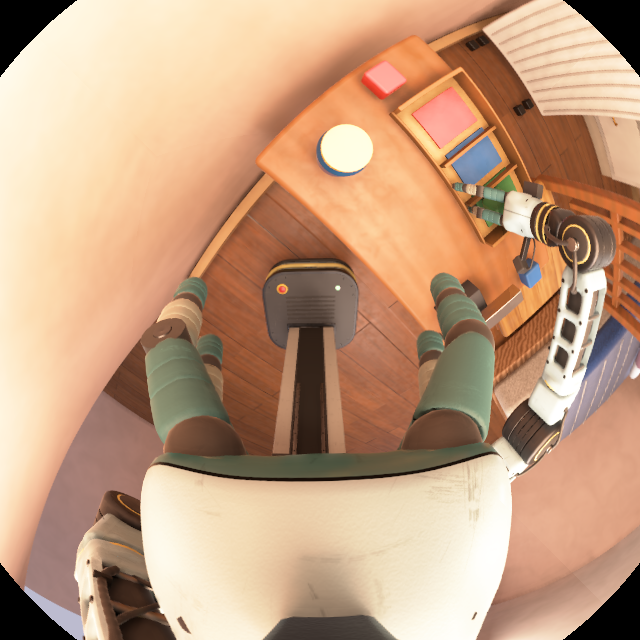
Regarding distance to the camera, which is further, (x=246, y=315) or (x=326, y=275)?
(x=246, y=315)

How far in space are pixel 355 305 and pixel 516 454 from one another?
2.959 feet

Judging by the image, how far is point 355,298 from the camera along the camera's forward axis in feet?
3.54

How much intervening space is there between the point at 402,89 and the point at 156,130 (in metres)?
0.37

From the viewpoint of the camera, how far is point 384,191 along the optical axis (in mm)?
357

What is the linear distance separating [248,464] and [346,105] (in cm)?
43.8

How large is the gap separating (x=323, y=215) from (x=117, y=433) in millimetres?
3021

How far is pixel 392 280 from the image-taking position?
1.474 ft

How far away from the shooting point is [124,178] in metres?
0.20

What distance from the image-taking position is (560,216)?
0.548 feet

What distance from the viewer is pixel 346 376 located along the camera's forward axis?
1.71 m

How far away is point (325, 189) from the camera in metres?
0.36

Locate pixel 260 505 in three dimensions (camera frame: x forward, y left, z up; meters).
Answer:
(0.026, 0.008, -0.026)

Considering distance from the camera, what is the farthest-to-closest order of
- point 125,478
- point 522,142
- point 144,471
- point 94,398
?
point 144,471, point 125,478, point 522,142, point 94,398

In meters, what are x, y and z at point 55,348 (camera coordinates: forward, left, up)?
(0.230, 0.448, -0.048)

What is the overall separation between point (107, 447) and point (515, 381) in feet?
12.45

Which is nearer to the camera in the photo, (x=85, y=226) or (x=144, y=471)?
(x=85, y=226)

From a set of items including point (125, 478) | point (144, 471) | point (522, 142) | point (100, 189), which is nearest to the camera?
point (100, 189)

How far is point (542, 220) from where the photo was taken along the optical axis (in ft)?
0.65

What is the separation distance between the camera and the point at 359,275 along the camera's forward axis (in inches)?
50.31

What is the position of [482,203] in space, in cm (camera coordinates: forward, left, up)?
(34.3, -30.2, 21.6)

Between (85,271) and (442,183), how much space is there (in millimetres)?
603

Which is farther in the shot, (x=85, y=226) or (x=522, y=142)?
(x=522, y=142)
